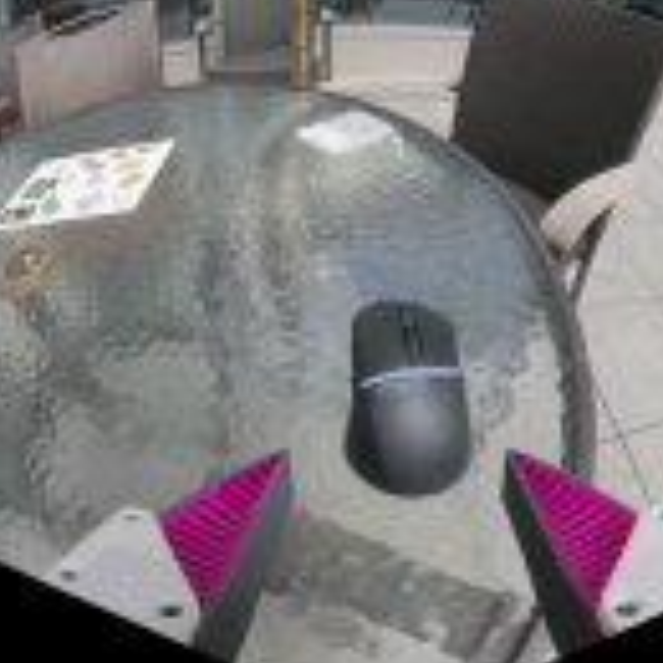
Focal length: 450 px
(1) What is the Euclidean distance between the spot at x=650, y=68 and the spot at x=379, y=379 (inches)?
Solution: 35.7
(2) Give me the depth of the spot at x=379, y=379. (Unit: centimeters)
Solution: 21.0
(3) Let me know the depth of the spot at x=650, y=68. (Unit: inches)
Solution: 23.8
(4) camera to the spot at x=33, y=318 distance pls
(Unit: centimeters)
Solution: 29.5
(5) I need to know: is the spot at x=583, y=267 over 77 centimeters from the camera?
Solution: Yes.
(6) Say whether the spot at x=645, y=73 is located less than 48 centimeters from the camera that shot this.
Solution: No.
